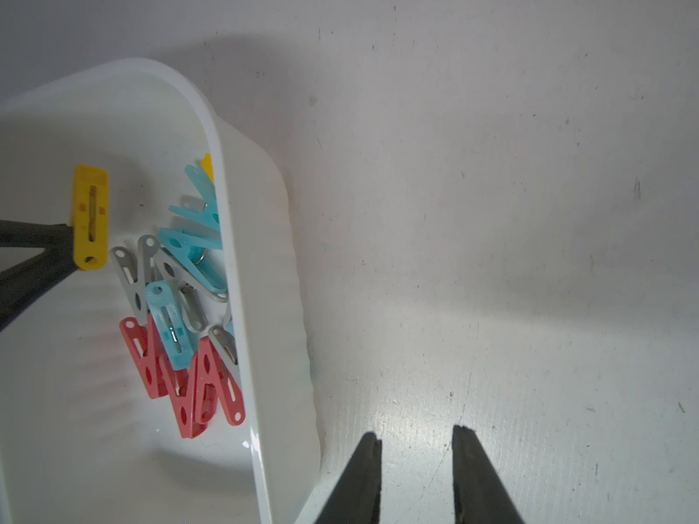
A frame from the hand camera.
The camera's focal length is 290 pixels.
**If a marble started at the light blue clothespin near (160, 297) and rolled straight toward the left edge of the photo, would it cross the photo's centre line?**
No.

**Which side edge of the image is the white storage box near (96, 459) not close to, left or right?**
Right.

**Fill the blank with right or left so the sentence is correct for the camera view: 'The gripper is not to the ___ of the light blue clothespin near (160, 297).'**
Left.

